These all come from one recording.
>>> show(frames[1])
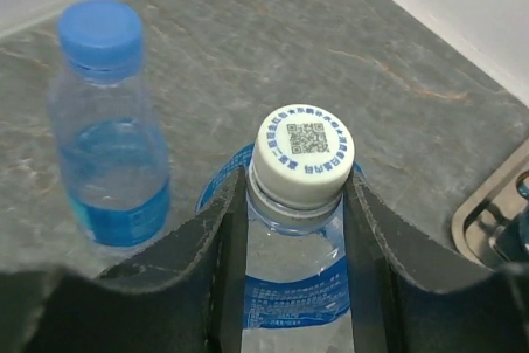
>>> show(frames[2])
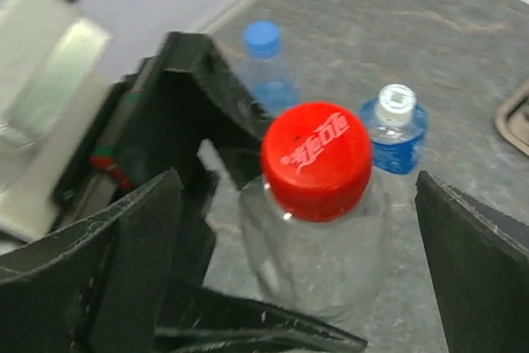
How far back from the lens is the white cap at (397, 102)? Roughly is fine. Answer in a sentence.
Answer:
The camera sees the white cap at (397, 102) at a depth of 15 inches.
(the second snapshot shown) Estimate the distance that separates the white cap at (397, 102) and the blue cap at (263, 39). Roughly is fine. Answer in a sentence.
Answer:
Taking depth into account, the white cap at (397, 102) and the blue cap at (263, 39) are 5 inches apart.
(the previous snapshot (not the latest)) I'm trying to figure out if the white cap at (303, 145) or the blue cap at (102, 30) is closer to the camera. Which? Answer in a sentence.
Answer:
Between the blue cap at (102, 30) and the white cap at (303, 145), the nearer to the camera turns out to be the white cap.
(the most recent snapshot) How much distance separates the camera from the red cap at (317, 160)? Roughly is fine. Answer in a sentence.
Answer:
Along the camera's viewing axis, the red cap at (317, 160) is 5 inches out.
